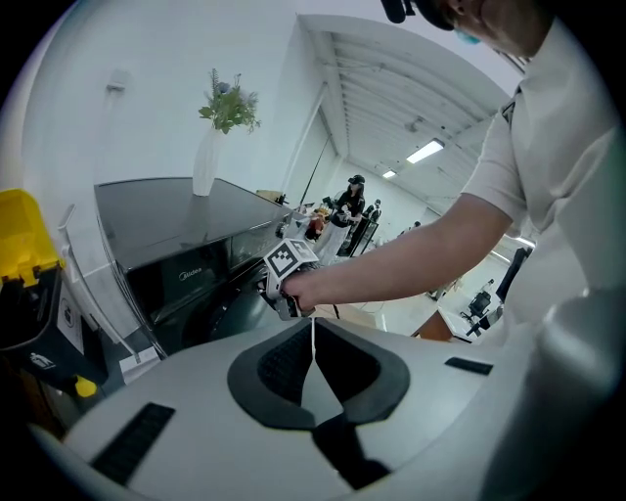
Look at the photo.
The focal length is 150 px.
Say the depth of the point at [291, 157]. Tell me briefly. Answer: The point at [291, 157] appears at a camera distance of 1870 mm.
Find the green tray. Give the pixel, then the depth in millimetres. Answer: I can't tell, because I don't see any green tray.
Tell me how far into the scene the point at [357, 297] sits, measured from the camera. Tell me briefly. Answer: Relative to the camera, the point at [357, 297] sits at a depth of 244 mm.
